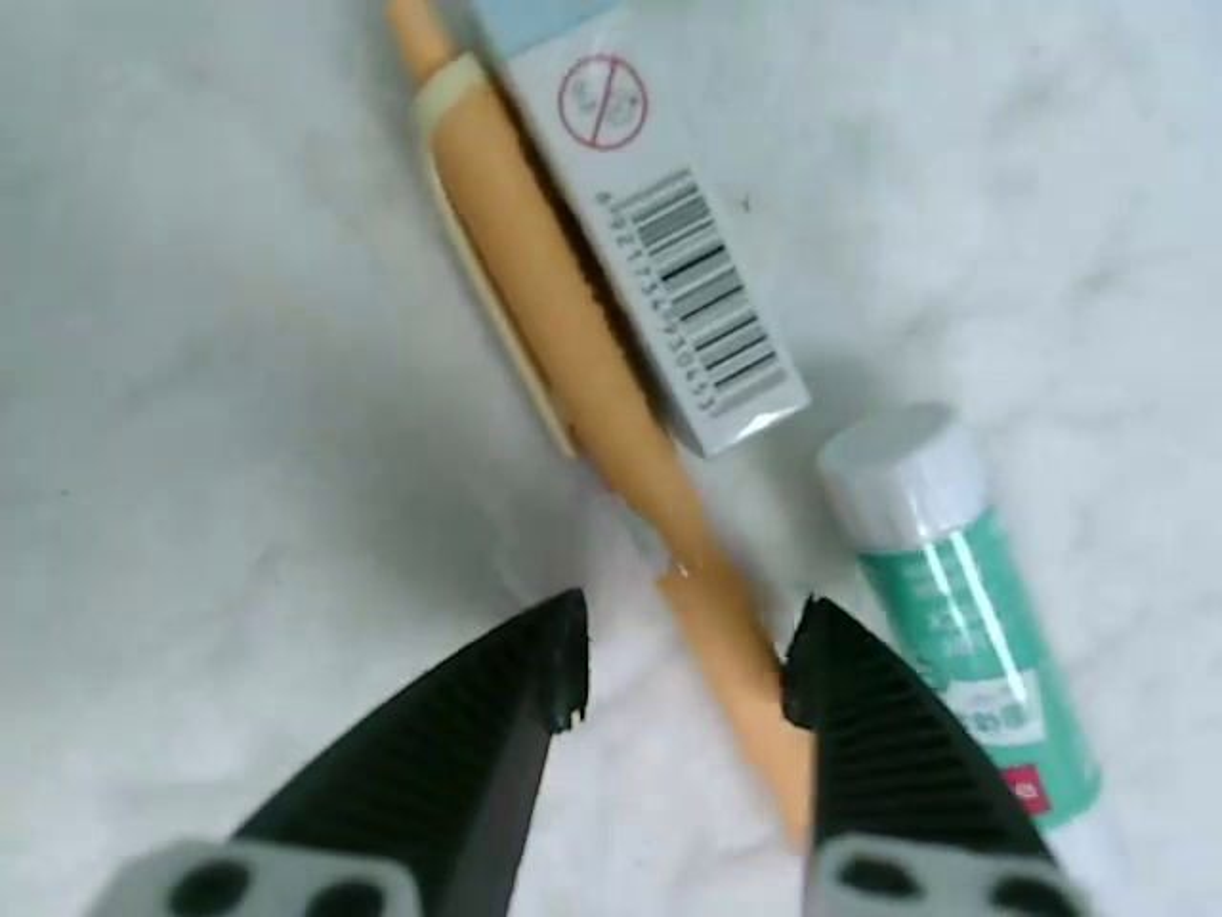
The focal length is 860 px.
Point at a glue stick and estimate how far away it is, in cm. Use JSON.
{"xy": [955, 595], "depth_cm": 12.9}
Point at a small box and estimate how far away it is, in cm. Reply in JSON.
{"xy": [659, 237], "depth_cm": 12.0}
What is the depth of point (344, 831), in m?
0.083
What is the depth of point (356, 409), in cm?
13.4
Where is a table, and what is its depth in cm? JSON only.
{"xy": [193, 383], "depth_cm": 12.9}
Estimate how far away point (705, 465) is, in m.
0.145
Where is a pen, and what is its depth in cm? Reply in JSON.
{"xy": [575, 365], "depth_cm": 12.7}
